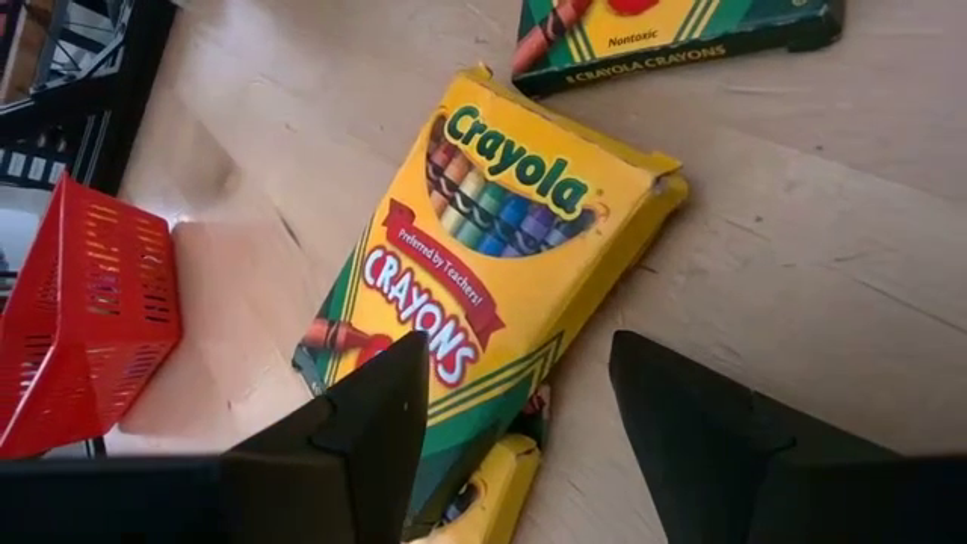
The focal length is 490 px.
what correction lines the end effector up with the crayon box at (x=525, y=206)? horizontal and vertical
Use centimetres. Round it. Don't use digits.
Zero centimetres to the left / three centimetres up
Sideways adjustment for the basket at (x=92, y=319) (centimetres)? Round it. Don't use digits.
Twenty centimetres to the left
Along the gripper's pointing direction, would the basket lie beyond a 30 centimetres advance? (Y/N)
N
